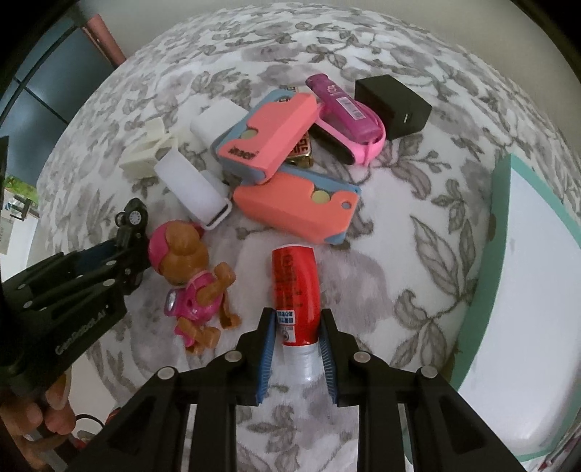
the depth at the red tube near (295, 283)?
11.0 centimeters
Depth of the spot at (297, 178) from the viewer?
12.6 centimeters
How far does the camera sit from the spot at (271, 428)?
11.5 centimeters
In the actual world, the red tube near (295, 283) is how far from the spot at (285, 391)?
7.2 centimeters
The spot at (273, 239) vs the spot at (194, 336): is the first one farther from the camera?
Yes
